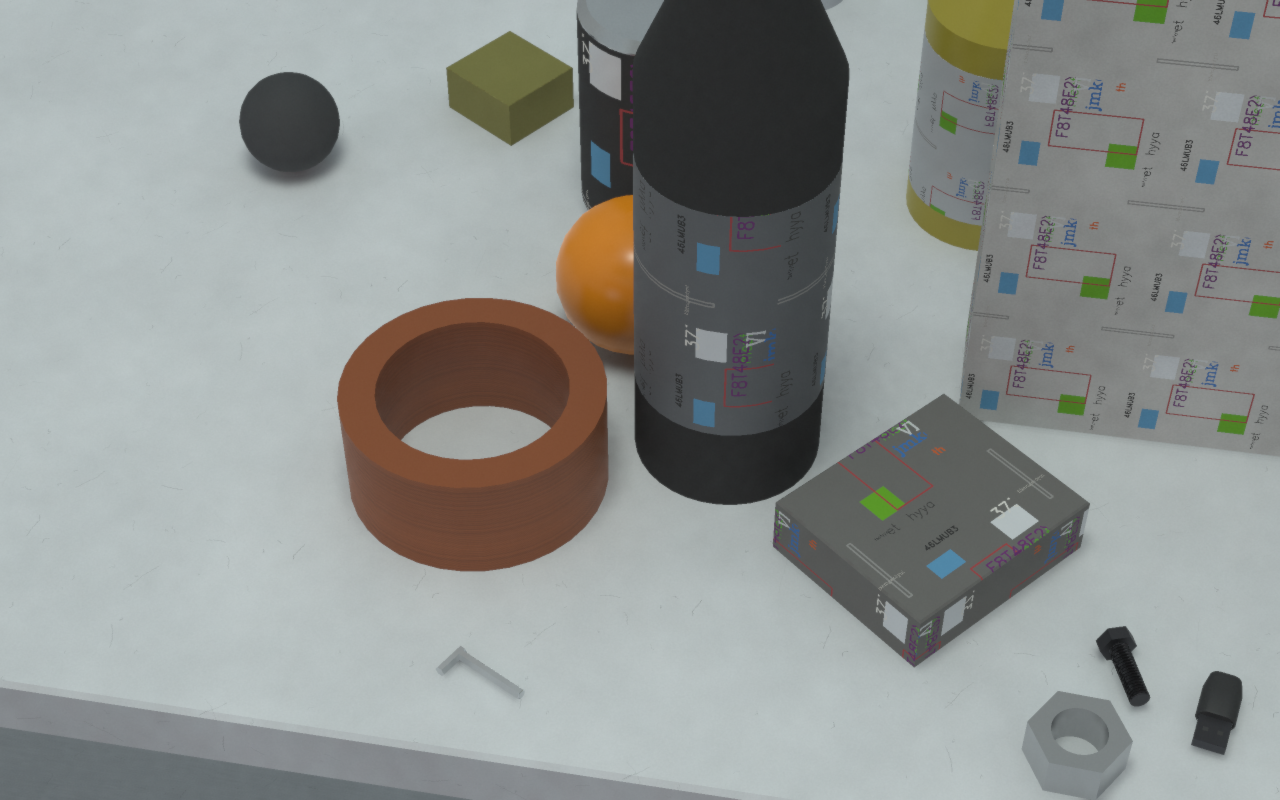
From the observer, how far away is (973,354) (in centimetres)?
85.8

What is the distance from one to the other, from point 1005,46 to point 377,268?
0.955 ft

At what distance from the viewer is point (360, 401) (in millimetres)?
825

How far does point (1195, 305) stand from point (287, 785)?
100.8 cm

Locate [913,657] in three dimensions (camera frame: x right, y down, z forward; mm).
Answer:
(101, 95, 789)

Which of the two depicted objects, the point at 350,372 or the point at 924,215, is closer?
the point at 350,372

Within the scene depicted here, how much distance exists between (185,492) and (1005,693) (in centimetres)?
33.3

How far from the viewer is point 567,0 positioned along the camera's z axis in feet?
3.605

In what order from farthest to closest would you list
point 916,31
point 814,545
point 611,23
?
point 916,31 > point 611,23 > point 814,545

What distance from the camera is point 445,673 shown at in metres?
0.792

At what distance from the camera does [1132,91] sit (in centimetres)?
75.7

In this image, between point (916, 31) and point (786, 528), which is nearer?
point (786, 528)

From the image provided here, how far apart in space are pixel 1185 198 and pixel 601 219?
0.778 ft

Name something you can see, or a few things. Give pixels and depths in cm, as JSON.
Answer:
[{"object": "box", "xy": [929, 527], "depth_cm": 80.6}]

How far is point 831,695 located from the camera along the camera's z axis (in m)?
0.785

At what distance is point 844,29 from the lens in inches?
42.53

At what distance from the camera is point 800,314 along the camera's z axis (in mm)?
789

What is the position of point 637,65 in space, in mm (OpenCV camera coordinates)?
(-1, -116, 742)
